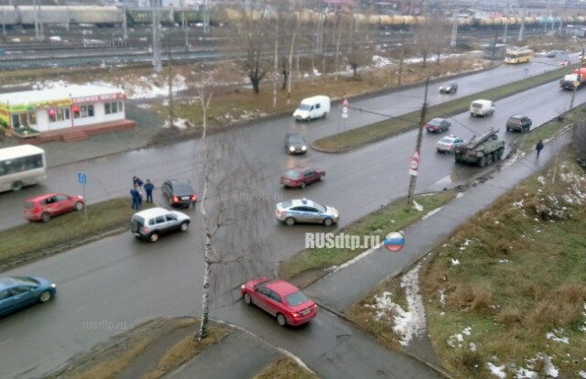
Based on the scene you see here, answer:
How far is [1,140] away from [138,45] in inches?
1606

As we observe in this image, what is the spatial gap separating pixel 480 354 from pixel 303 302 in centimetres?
566

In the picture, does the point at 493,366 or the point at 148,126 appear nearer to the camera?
the point at 493,366

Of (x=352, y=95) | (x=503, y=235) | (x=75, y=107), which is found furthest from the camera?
(x=352, y=95)

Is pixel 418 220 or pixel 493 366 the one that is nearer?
pixel 493 366

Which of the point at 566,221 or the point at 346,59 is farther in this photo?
the point at 346,59

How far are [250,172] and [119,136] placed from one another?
81.4 feet

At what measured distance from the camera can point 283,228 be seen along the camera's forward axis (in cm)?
2522

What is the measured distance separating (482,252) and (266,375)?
44.5ft

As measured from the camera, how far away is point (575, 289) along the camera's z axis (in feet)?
69.2

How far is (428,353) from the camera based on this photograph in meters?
16.7

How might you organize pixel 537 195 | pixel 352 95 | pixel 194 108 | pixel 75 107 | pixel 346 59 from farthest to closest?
pixel 346 59, pixel 352 95, pixel 194 108, pixel 75 107, pixel 537 195

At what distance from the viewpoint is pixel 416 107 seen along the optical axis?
52.9 m

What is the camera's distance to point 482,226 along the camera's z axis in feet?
86.4

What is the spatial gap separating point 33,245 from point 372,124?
1198 inches

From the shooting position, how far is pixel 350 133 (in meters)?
42.3

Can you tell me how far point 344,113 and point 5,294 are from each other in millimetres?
25102

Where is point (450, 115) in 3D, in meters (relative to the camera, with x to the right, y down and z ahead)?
(14.74, -6.92, 50.88)

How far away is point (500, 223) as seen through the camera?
27.0m

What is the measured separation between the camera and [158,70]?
54250 mm

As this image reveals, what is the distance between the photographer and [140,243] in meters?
23.0

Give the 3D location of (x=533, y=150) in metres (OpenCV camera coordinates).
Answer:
(17.90, -2.90, 40.38)

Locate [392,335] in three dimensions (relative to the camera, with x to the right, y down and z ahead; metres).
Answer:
(3.20, 4.71, 17.47)
